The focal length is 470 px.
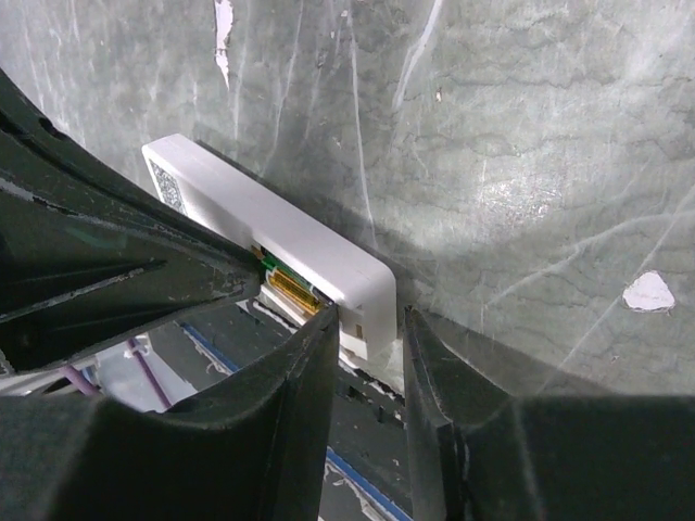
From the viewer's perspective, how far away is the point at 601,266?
0.10 m

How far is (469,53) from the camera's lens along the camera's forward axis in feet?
0.36

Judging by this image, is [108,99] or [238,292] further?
[108,99]

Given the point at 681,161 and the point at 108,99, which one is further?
the point at 108,99

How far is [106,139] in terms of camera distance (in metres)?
0.35

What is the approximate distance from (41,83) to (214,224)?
1.188 ft

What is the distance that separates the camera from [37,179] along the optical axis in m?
0.13

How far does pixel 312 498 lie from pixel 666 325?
84 mm

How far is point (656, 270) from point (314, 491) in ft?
0.29

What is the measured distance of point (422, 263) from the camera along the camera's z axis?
145mm

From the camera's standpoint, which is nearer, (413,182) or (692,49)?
(692,49)

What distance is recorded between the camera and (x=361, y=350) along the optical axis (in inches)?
6.07

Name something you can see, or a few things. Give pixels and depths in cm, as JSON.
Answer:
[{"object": "table", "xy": [649, 291], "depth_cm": 9.5}, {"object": "remote", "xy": [278, 230], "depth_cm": 16.8}]

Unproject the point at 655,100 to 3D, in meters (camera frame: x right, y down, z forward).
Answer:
(0.058, -0.030, 0.083)

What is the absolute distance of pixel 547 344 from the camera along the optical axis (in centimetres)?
11.9

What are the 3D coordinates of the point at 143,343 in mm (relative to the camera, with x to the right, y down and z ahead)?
(-184, 75, 445)

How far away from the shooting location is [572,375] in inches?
4.55

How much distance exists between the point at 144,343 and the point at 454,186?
395 mm
